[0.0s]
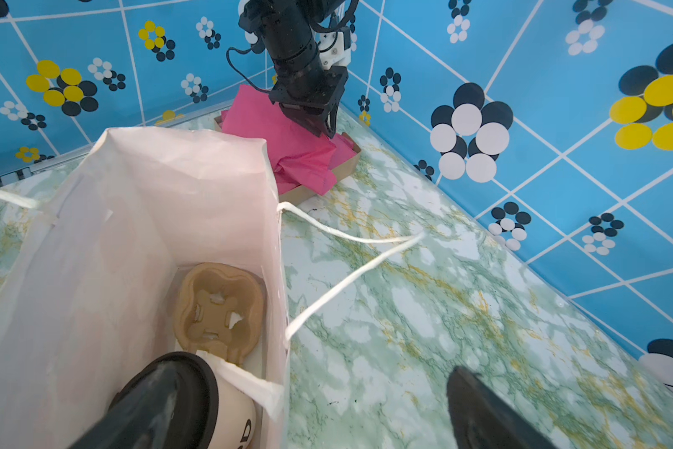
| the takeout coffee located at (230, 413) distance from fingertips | 203 mm |
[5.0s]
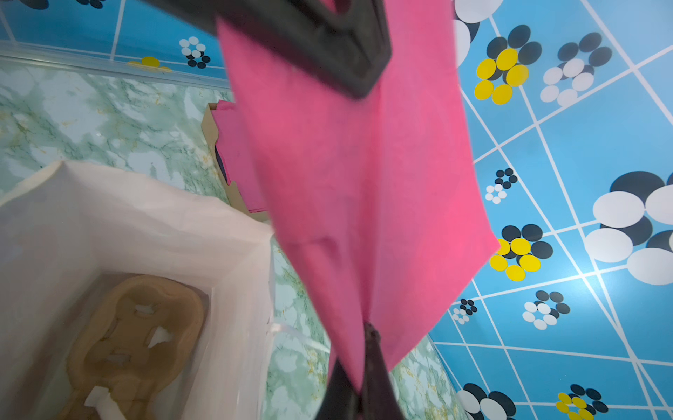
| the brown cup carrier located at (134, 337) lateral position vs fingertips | 256 mm to the left |
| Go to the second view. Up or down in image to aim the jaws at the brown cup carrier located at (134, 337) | down |
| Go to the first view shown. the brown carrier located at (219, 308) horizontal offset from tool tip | 121 mm to the left |
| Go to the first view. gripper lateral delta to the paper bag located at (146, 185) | 136 mm to the left |
